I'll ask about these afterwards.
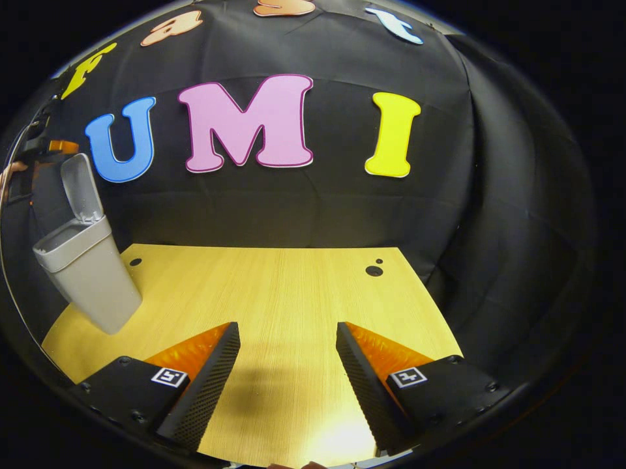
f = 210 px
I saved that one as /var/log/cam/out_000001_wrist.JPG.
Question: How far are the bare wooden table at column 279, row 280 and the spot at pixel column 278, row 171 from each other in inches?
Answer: 13.1 inches

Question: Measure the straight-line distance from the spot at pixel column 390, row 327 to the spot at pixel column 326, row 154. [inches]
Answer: 19.9 inches

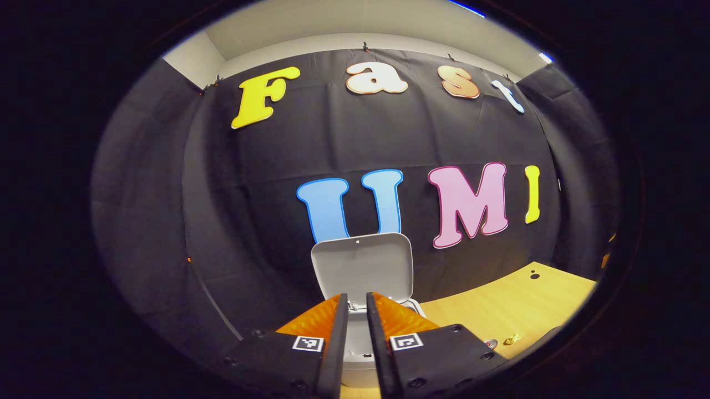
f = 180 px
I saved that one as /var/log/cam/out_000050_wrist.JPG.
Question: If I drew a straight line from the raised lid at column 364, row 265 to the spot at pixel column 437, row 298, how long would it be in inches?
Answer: 22.3 inches

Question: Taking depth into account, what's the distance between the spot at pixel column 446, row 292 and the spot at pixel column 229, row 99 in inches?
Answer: 54.7 inches

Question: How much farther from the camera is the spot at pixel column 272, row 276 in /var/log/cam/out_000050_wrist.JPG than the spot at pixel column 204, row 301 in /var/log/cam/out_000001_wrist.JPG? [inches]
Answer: 6.2 inches

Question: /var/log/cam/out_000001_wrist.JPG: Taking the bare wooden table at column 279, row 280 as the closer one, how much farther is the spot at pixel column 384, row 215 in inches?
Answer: 3.6 inches

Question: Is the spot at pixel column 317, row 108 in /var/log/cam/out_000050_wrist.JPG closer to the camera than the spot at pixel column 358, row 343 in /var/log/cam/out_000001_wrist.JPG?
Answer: No

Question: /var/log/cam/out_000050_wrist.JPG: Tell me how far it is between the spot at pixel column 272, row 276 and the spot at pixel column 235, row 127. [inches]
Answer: 27.8 inches

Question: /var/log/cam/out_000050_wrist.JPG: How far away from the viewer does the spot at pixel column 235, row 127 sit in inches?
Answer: 21.4 inches

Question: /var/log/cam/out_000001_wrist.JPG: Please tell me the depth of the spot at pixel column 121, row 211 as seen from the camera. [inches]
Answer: 20.4 inches

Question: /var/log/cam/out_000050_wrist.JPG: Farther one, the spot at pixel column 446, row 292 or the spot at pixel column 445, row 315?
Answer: The spot at pixel column 446, row 292

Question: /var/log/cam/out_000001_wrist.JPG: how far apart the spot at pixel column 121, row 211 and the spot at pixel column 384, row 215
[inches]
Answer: 36.7 inches

